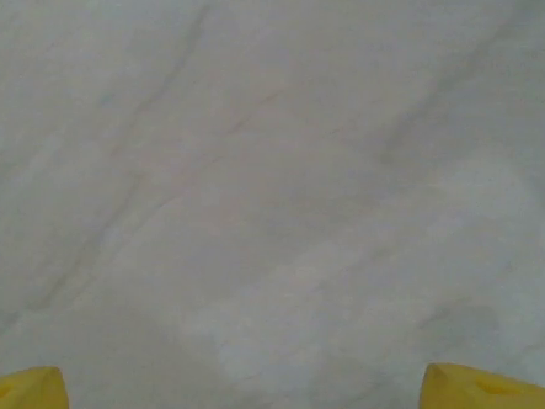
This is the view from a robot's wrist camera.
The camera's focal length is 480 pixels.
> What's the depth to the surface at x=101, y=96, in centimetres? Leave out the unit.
26.0
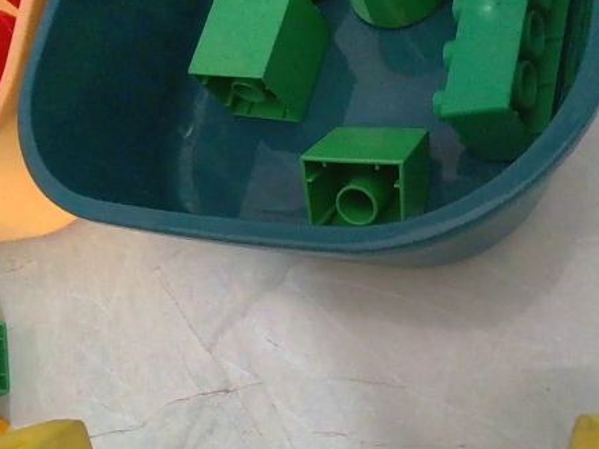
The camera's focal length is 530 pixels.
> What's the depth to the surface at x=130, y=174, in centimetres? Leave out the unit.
19.9
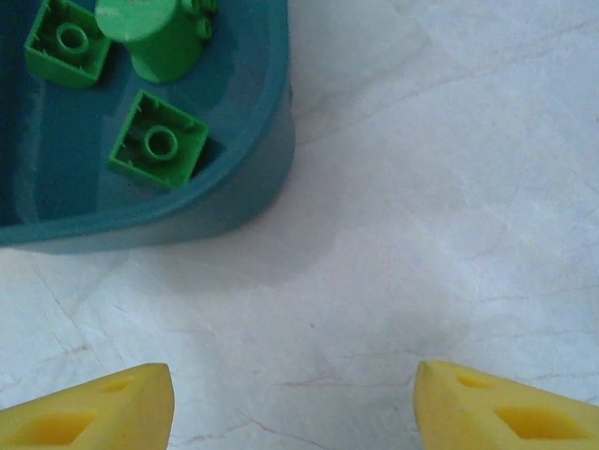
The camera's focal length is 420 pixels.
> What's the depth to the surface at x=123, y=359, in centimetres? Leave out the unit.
17.4
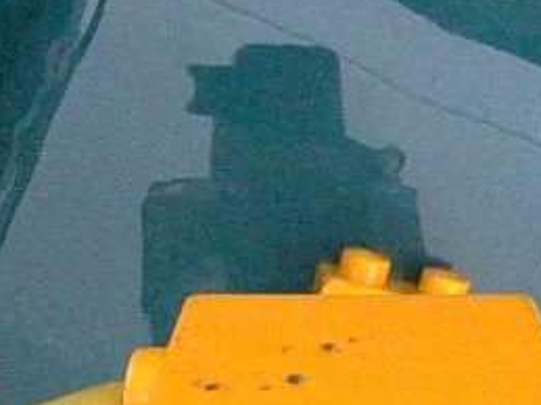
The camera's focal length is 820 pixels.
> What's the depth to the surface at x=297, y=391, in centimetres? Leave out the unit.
7.2
